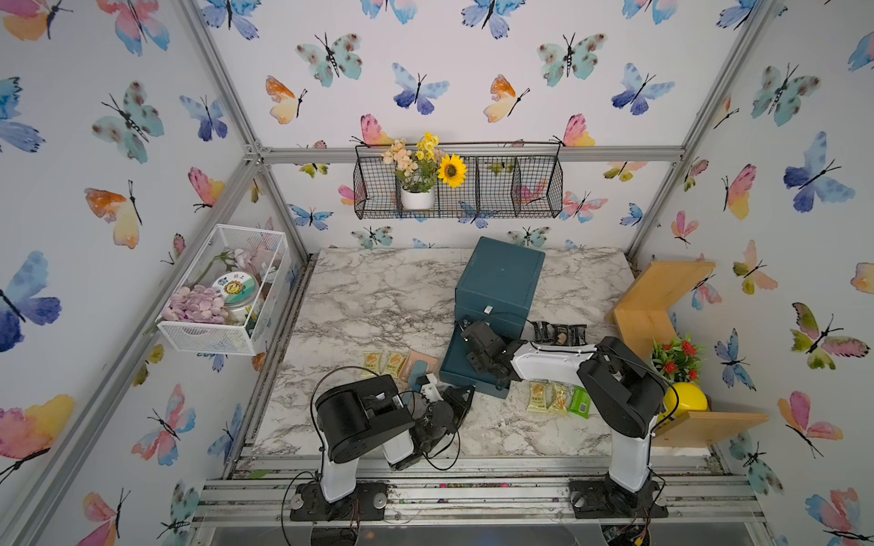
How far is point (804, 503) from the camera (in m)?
0.65
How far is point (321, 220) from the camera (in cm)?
115.6
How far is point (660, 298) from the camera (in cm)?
94.0
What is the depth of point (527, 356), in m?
0.66
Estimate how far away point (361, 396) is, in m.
0.52
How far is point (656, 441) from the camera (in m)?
0.77
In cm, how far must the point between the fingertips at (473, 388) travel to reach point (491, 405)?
6.7
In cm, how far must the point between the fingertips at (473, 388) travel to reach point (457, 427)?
10.7
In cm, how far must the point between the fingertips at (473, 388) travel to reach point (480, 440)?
12.3
